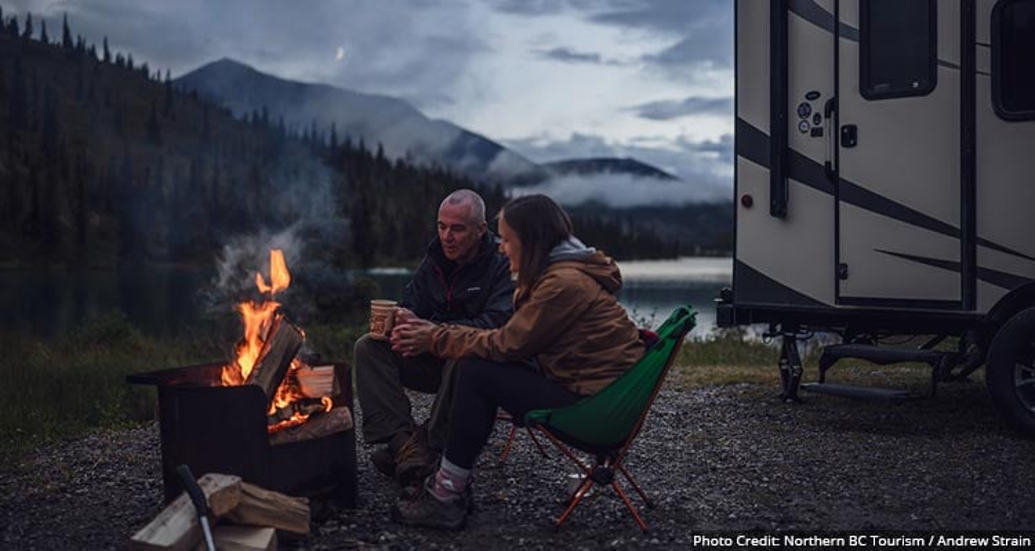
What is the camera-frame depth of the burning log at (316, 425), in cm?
419.1
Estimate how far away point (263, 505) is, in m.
3.754
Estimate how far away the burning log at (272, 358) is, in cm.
400.4
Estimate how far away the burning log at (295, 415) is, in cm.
426.6
